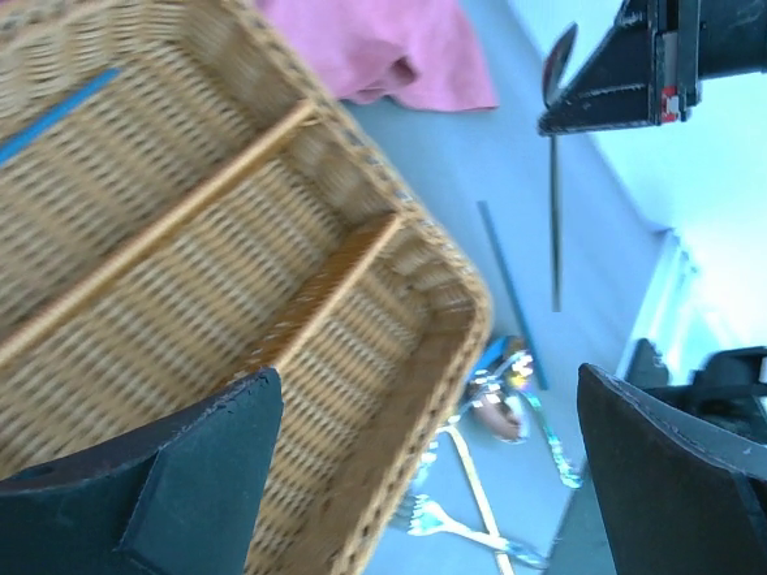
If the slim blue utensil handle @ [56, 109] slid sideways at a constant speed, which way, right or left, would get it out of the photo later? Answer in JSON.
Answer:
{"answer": "right"}
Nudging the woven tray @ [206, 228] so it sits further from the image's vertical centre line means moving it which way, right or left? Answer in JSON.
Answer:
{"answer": "left"}
